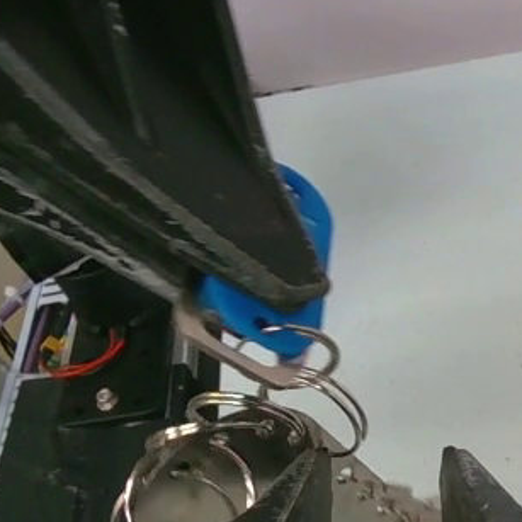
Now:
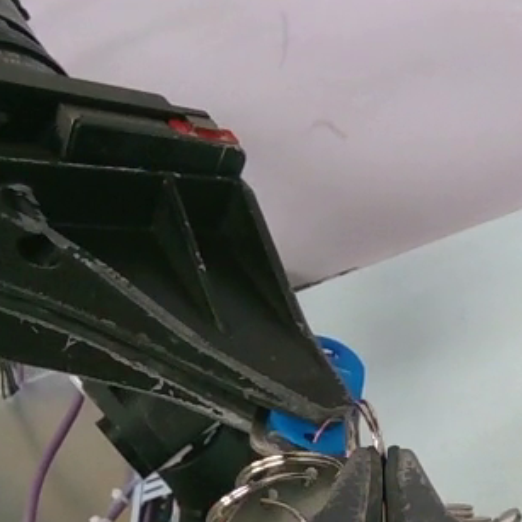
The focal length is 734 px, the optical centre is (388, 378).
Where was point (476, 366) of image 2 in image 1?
[421, 222]
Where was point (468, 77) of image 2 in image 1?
out of view
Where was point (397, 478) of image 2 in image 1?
on the gripper
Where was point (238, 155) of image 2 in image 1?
moved
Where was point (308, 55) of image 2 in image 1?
out of view
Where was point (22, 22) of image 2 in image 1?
out of view
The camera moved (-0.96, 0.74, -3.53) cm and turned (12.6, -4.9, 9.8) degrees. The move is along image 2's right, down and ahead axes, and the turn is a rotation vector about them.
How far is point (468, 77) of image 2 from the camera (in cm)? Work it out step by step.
In image 1: out of view, so can't triangulate
Depth ≈ 70.6 cm
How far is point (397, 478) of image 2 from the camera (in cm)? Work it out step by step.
In image 1: it moves with the camera, so can't triangulate
Depth ≈ 12.0 cm
